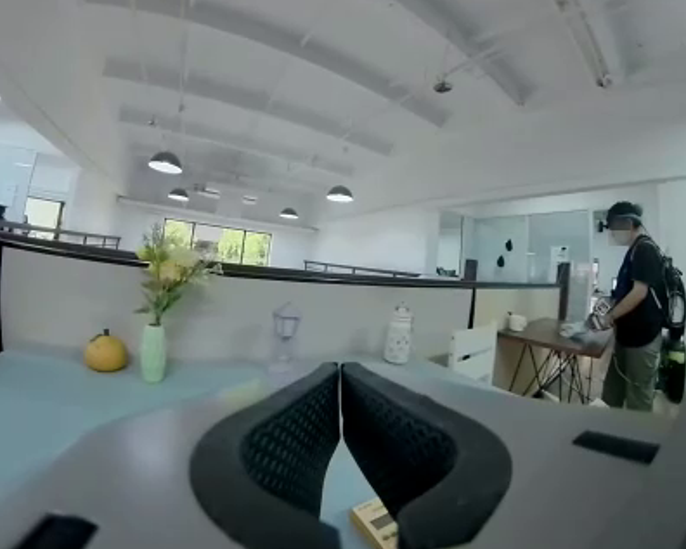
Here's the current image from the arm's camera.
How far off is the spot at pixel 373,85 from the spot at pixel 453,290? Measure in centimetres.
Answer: Approximately 333.8 centimetres.
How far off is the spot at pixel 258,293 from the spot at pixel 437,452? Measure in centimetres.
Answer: Approximately 69.2 centimetres.
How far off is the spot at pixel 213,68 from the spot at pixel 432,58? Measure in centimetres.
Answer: Approximately 307.4 centimetres.
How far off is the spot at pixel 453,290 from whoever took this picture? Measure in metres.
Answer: Approximately 1.163 metres.
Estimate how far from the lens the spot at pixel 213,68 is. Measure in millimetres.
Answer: Approximately 2829 millimetres.
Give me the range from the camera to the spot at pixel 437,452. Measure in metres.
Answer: Approximately 0.067 metres.
